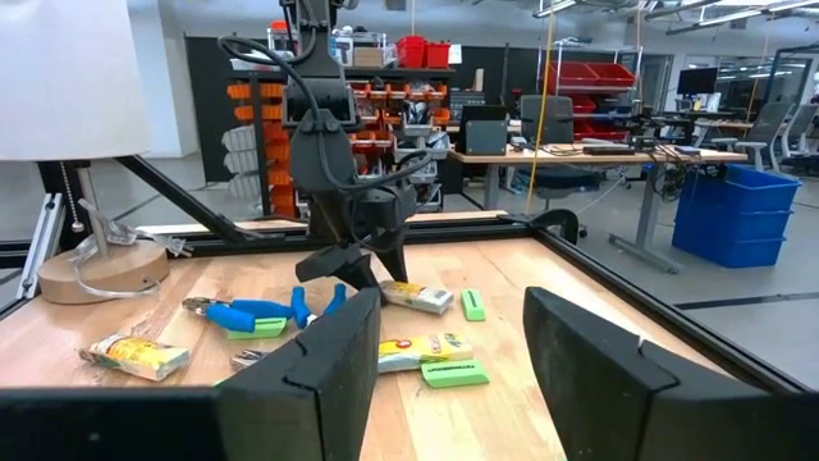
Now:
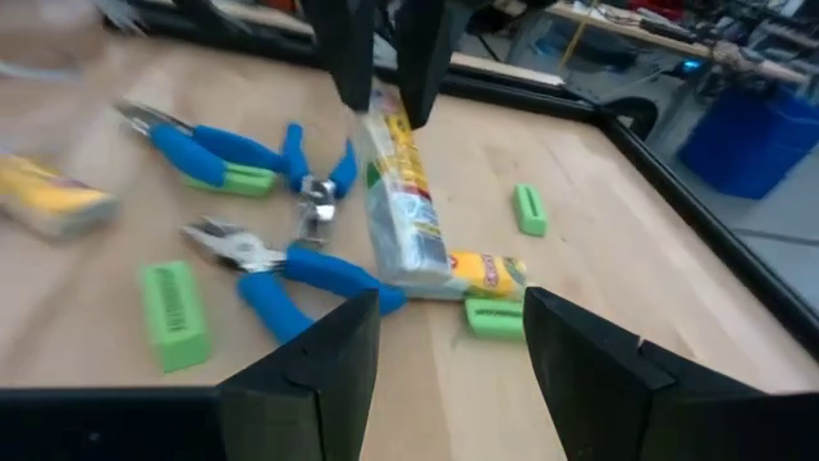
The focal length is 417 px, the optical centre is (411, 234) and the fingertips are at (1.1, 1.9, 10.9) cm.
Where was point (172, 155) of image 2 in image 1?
[220, 321]
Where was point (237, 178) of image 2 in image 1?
[262, 326]
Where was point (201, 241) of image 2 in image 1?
[244, 363]
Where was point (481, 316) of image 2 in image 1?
[433, 372]
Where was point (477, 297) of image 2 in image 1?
[429, 362]
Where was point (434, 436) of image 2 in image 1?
[404, 446]
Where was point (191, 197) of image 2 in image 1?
[234, 344]
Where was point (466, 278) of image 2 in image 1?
[418, 351]
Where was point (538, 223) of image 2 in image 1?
[478, 311]
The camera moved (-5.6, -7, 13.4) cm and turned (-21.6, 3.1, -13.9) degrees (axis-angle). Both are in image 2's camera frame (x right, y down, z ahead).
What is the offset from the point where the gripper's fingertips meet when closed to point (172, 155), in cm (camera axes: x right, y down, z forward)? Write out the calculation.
Match in image 1: (220, 321)
Lens distortion: small
Without the rotation = (220, 321) rotated by (21.6, -3.1, 13.9) degrees = (192, 110)
Shift in y = 110 - 155 = -45 px
Pixels from centre = 110 - 234 = -124 px
Depth = (focal length × move down - pixels from centre × move ahead) / shift = (417 × (-7) - (-124) × 13.4) / (-45) = (-2919 - (-1661.6)) / (-45) = -1257.4 / (-45) = 27.9 cm
Right of the camera ≈ -16.1 cm
Down from the camera ≈ -5.3 cm
From the fingertips = (right, down, depth) - fingertips = (-16.1, -5.3, 27.9) - (1.1, 1.9, 10.9) = (-17.2, -7.2, 17.0) cm
Between the fingers? no
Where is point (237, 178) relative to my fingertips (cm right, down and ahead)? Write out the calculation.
Match in image 1: (262, 326)
Lens distortion: small
Without the rotation = (262, 326) rotated by (21.6, -3.1, 13.9) degrees = (236, 126)
Shift in y = 126 - 178 = -52 px
Pixels from centre = 126 - 234 = -108 px
Depth = (focal length × move down - pixels from centre × move ahead) / shift = (417 × (-7) - (-108) × 13.4) / (-52) = (-2919 - (-1447.2)) / (-52) = -1471.8 / (-52) = 28.3 cm
Right of the camera = (x - centre x) × depth / focal length = (237 - 411) × 28.3 / 417 = -11.8 cm
Down from the camera = (y - centre y) × depth / focal length = (178 - 234) × 28.3 / 417 = -3.8 cm
From the fingertips = (right, down, depth) - fingertips = (-11.8, -3.8, 28.3) - (1.1, 1.9, 10.9) = (-12.9, -5.7, 17.4) cm
Between the fingers? no
